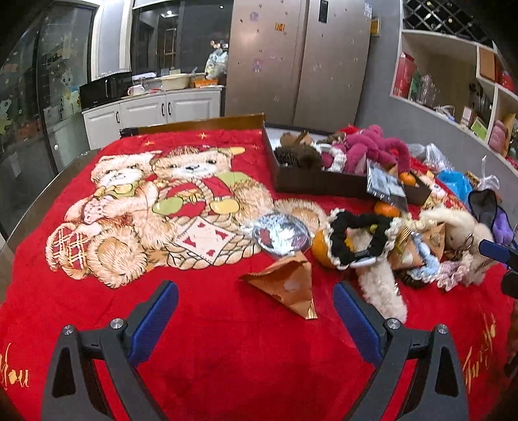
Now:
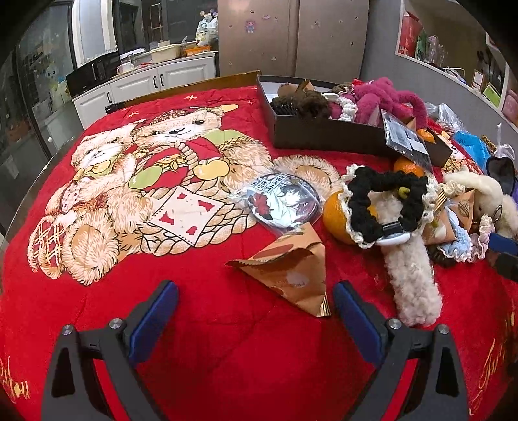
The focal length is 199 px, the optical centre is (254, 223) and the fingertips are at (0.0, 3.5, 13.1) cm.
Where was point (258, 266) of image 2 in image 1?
[262, 277]
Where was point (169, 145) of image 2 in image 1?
[187, 180]
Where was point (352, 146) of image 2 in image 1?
[339, 191]
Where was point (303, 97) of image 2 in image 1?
[301, 152]
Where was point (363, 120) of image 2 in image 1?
[351, 168]
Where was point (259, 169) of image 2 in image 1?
[263, 209]
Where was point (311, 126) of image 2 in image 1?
[306, 175]
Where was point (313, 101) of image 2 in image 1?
[309, 156]
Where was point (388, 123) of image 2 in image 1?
[371, 172]
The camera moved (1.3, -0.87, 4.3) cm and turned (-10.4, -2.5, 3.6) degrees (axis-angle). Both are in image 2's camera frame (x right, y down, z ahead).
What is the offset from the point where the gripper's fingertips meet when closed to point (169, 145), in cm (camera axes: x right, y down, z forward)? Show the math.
In image 1: (187, 180)
Lens distortion: too large to triangulate
Depth by eye ≈ 20.4 cm
Right of the camera ≈ -9.9 cm
Down from the camera ≈ -9.0 cm
Offset = (right, down, depth) − fingertips = (-9.9, -9.0, 20.4) − (0.0, 3.5, 13.1) = (-9.9, -12.5, 7.3) cm
If I closed now, would that point be between the fingertips? no
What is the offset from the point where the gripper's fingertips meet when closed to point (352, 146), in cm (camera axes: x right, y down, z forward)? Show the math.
In image 1: (339, 191)
Lens distortion: too large to triangulate
Depth by eye ≈ 19.8 cm
Right of the camera ≈ 11.3 cm
Down from the camera ≈ -8.9 cm
Offset = (right, down, depth) − fingertips = (11.3, -8.9, 19.8) − (0.0, 3.5, 13.1) = (11.3, -12.4, 6.7) cm
If I closed now, would that point be between the fingertips? no
